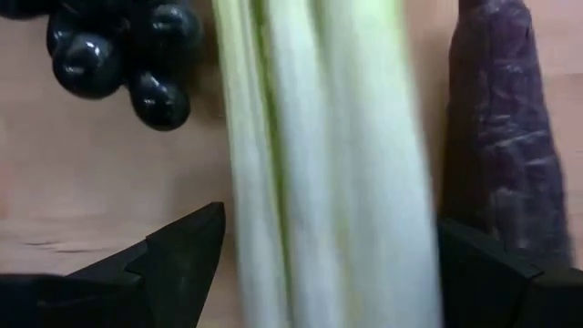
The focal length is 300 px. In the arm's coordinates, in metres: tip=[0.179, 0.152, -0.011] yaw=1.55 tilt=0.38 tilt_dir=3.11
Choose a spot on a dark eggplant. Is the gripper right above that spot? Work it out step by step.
Dark eggplant: at (506, 137)
Spot straight below the gripper: (320, 217)
Offset right in the picture ~ 0.053 m
Offset up in the picture ~ 0.027 m
Picture right, in the arm's axes = (cos(yaw), sin(yaw)) = (cos(1.55), sin(1.55)) = (0.021, 1.000)
Picture up, in the arm's axes = (-sin(yaw), cos(yaw)) = (-1.000, 0.021)
Move = offset right * picture right + offset up * picture up = 0.053 * (0.021, 1.000) + 0.027 * (-1.000, 0.021) = (-0.026, 0.054) m
New position = tip + move = (0.179, 0.152) + (-0.026, 0.054) = (0.153, 0.206) m
Distance to move = sqrt((-0.026)**2 + 0.054**2) = 0.060 m
Lined up (within 0.02 m)? 0.060 >= 0.02, so no
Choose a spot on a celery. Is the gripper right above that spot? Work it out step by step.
Celery: at (328, 137)
Spot straight below the gripper: (320, 217)
Offset right in the picture ~ -0.001 m
Offset up in the picture ~ 0.027 m
Picture right, in the arm's axes = (cos(yaw), sin(yaw)) = (cos(1.55), sin(1.55)) = (0.021, 1.000)
Picture up, in the arm's axes = (-sin(yaw), cos(yaw)) = (-1.000, 0.021)
Move = offset right * picture right + offset up * picture up = -0.001 * (0.021, 1.000) + 0.027 * (-1.000, 0.021) = (-0.027, 0.000) m
New position = tip + move = (0.179, 0.152) + (-0.027, 0.000) = (0.152, 0.152) m
Distance to move = sqrt((-0.027)**2 + 0.000**2) = 0.027 m
Lined up (within 0.02 m)? 0.027 >= 0.02, so no
